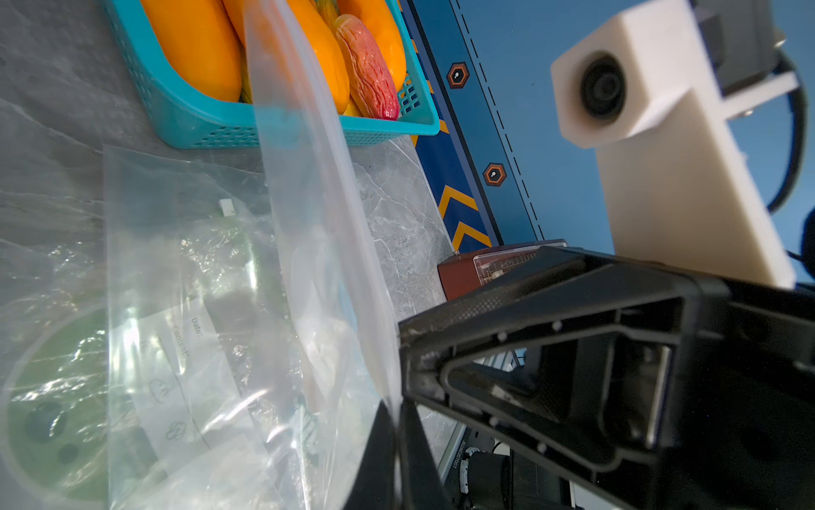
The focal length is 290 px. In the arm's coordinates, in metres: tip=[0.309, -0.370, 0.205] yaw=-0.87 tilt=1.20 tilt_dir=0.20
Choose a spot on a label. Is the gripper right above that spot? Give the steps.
Label: pixel (194, 344)
Spot straight below the gripper: (194, 411)
Gap right in the picture ≈ -0.012 m
Gap up in the picture ≈ 0.042 m
Picture right, in the arm's axes = (cos(yaw), sin(yaw)) = (cos(-0.87), sin(-0.87)) = (0.645, -0.764)
Picture up, in the arm's axes = (-sin(yaw), cos(yaw)) = (0.764, 0.645)
Move = gap right × picture right + gap up × picture up = -0.012 × (0.645, -0.764) + 0.042 × (0.764, 0.645) = (0.024, 0.036) m
Target = tip + move = (0.309, -0.370) + (0.024, 0.036) = (0.333, -0.334) m
Distance to move = √(0.024² + 0.036²) = 0.043 m
Lined up (within 0.02 m)? 0.043 ≥ 0.02, so no
